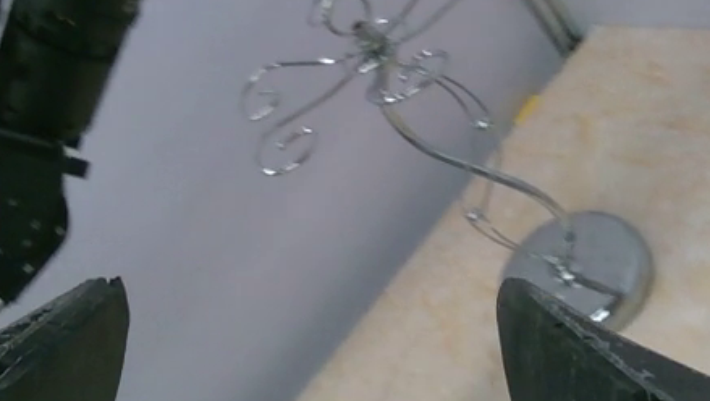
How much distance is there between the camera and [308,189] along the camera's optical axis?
83.1 cm

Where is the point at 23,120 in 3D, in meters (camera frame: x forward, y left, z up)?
(0.332, 0.161, 0.039)

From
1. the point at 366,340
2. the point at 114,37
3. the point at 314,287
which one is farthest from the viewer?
the point at 314,287

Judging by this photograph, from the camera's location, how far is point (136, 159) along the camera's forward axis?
28.37 inches

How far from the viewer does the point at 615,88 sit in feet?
2.674

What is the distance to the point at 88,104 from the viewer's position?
0.346 meters

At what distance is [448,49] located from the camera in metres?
0.884

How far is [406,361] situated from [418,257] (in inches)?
5.56

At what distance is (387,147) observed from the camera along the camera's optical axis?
0.873 metres

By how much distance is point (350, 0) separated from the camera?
799 millimetres

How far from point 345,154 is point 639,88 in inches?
13.40

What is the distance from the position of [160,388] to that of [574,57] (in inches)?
25.65

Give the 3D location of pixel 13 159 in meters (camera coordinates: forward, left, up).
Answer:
(0.335, 0.168, 0.020)

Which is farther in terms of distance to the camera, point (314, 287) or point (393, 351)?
point (314, 287)

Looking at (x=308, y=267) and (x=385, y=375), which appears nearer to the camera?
(x=385, y=375)

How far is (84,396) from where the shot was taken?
0.120 m

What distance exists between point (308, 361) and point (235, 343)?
0.106m

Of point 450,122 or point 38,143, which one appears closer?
point 38,143

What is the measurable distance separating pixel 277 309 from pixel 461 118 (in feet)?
1.125

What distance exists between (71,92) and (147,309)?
47.6cm

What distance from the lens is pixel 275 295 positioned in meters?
0.843

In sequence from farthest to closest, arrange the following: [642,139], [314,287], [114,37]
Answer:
[314,287], [642,139], [114,37]

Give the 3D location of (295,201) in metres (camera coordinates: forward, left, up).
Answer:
(0.826, 0.072, -0.001)
